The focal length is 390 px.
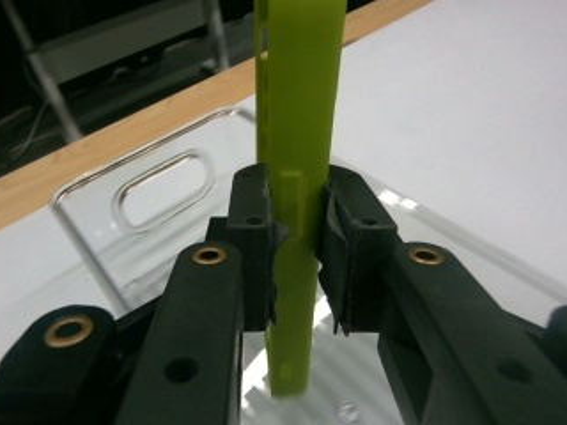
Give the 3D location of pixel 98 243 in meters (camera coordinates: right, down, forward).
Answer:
(-0.115, 0.019, 0.234)

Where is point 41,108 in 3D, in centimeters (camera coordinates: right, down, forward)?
(-101.3, -43.4, 155.8)

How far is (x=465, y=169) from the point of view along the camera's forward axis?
26.3cm

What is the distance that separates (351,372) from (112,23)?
1631 mm

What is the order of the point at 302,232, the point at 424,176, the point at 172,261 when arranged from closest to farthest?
the point at 302,232 < the point at 172,261 < the point at 424,176

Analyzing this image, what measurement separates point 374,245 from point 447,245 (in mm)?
154

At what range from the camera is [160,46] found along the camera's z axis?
1.988 meters

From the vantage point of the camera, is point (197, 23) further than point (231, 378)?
Yes

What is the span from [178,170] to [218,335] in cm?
24.0

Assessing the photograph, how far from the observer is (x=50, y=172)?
0.322 metres

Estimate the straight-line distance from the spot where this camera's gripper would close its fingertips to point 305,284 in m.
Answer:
0.020

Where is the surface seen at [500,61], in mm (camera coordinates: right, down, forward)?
(205, -143, 369)

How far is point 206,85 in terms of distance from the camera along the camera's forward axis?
414mm

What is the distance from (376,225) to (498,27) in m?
0.452

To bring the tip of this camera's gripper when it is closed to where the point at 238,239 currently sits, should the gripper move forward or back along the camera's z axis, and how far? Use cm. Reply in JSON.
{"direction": "back", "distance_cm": 3.1}

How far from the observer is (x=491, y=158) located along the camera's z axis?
0.883ft

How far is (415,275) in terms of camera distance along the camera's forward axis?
0.233ft

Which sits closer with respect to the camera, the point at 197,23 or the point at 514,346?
the point at 514,346

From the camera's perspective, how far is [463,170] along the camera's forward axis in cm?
26.2

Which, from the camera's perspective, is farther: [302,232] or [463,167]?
[463,167]

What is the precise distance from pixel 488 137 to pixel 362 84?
121 mm

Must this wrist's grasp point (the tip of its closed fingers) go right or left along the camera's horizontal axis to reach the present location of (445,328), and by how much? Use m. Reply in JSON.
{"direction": "right", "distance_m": 0.019}

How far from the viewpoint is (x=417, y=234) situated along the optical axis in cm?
22.4

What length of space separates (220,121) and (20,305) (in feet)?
0.655

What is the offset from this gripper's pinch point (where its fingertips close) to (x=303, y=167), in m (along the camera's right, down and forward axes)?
(0.000, -0.013, -0.015)

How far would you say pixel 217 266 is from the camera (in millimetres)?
72

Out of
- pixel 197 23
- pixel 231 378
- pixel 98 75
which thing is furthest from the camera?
pixel 98 75
